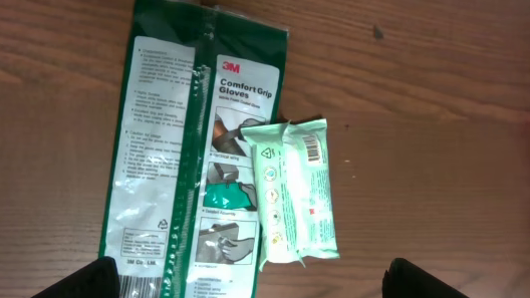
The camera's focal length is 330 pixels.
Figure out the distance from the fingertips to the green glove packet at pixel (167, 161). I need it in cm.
Roughly 19.3cm
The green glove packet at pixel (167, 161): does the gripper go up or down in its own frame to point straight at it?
Down
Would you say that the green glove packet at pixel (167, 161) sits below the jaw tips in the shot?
No
